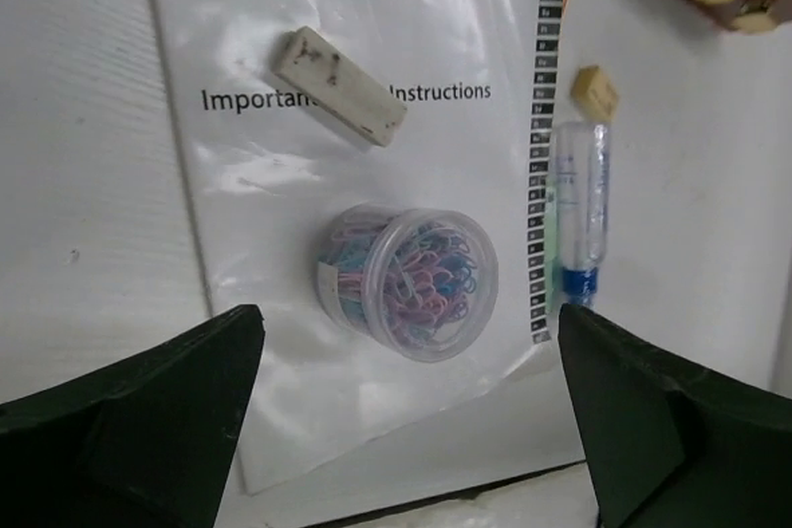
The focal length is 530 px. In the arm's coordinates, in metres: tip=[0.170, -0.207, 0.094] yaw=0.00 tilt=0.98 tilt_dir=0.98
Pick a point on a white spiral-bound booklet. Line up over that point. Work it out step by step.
White spiral-bound booklet: pixel (263, 184)
Going straight down, the gripper lands at: (275, 277)
Error right in the image ≈ -0.005 m
Error up in the image ≈ 0.039 m
Image right, in the arm's axes = (cos(yaw), sin(yaw)) = (cos(0.00), sin(0.00)) = (1.000, 0.000)
Image up, in the arm's axes = (-sin(yaw), cos(yaw)) = (0.000, 1.000)
Move = error right · image right + error up · image up = -0.005 · (1.000, 0.000) + 0.039 · (0.000, 1.000) = (-0.005, 0.039) m
Goal = tip + move = (0.170, -0.207) + (-0.005, 0.039) = (0.165, -0.168) m
Length of the move = √((-0.005)² + 0.039²) = 0.039 m
Lined up before moving (within 0.02 m)? 0.039 ≥ 0.02, so no
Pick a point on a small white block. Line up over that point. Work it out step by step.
Small white block: pixel (338, 86)
Going straight down, the gripper lands at: (275, 277)
Error right in the image ≈ 0.024 m
Error up in the image ≈ 0.078 m
Image right, in the arm's axes = (cos(yaw), sin(yaw)) = (cos(0.00), sin(0.00)) = (1.000, 0.000)
Image up, in the arm's axes = (-sin(yaw), cos(yaw)) = (0.000, 1.000)
Move = error right · image right + error up · image up = 0.024 · (1.000, 0.000) + 0.078 · (0.000, 1.000) = (0.024, 0.078) m
Goal = tip + move = (0.170, -0.207) + (0.024, 0.078) = (0.194, -0.129) m
Length of the move = √(0.024² + 0.078²) = 0.082 m
Lined up before moving (within 0.02 m)? 0.082 ≥ 0.02, so no
